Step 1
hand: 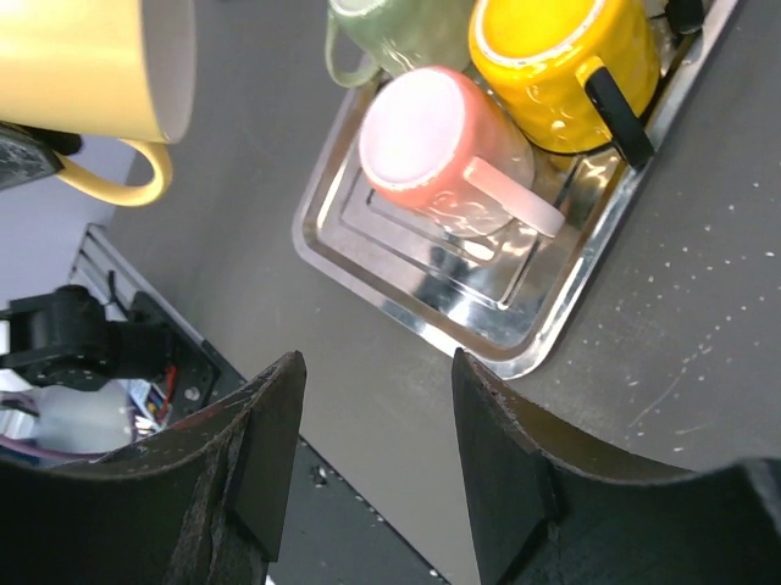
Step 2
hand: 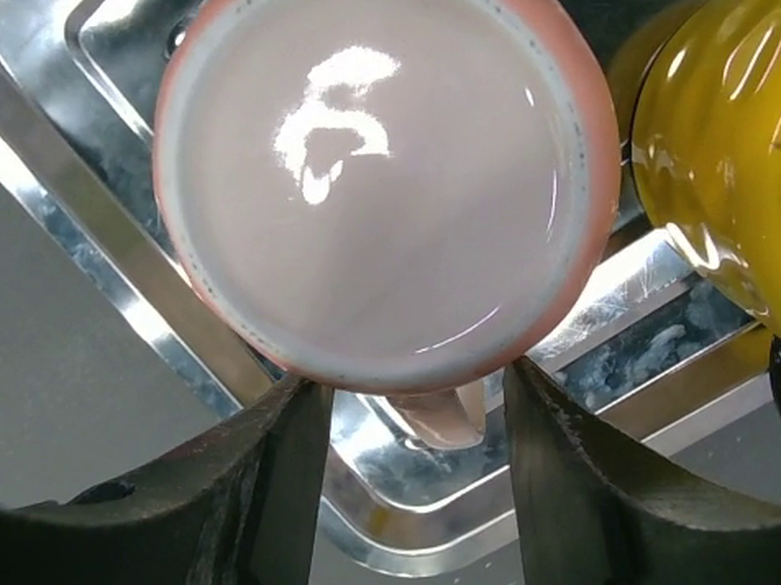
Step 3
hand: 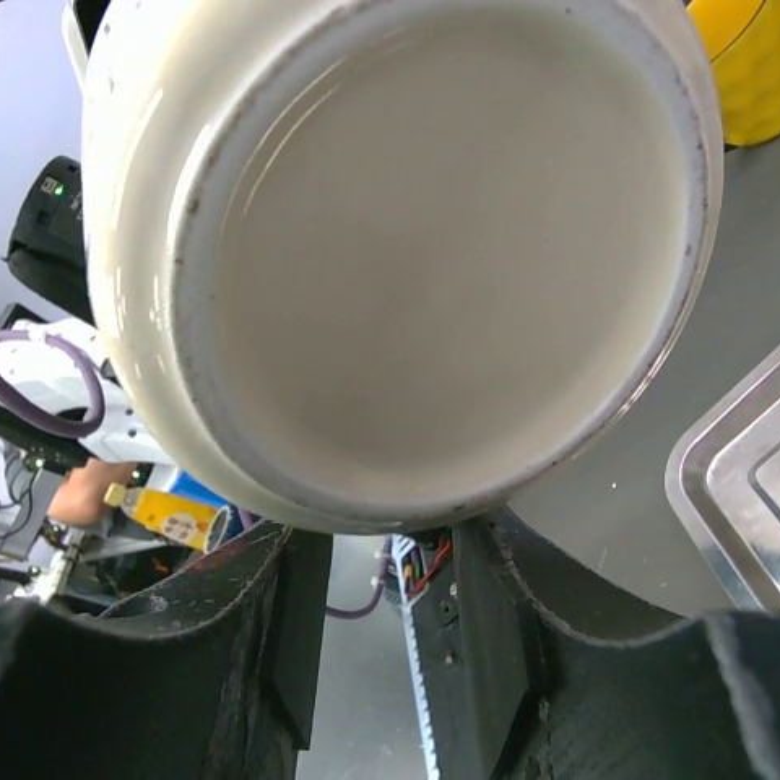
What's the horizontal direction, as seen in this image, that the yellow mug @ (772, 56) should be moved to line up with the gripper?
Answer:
left
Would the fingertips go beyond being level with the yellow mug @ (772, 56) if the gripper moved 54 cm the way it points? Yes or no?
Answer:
Yes.
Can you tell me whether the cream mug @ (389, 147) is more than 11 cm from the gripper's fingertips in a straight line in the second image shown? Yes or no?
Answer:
No.
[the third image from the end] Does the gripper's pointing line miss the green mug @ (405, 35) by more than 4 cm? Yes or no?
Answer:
No.
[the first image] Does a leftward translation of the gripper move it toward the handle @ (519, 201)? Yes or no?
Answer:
No.
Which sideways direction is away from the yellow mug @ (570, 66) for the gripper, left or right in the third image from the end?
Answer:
left
